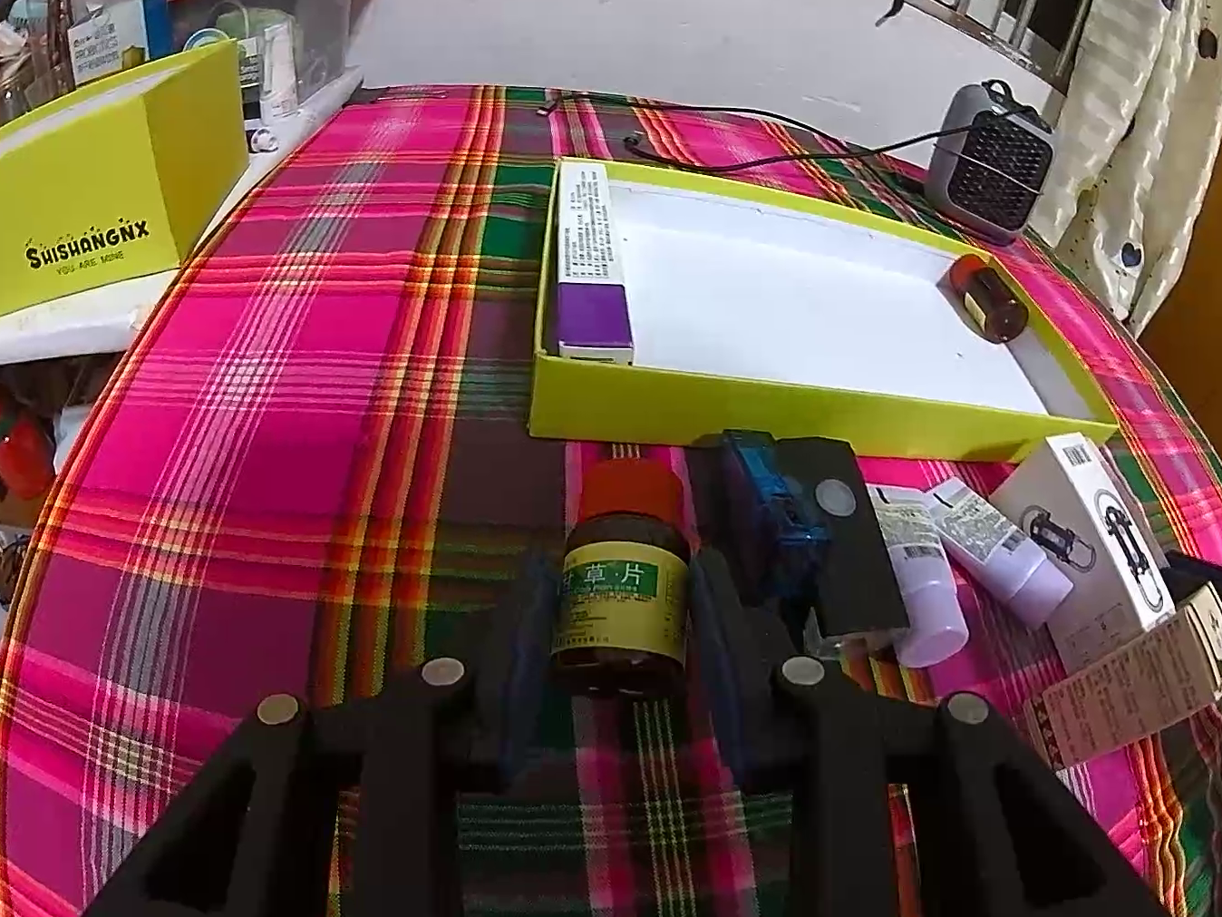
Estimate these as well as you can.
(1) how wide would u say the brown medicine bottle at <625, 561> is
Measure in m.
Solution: 0.025
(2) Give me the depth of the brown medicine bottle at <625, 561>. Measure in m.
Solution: 0.106
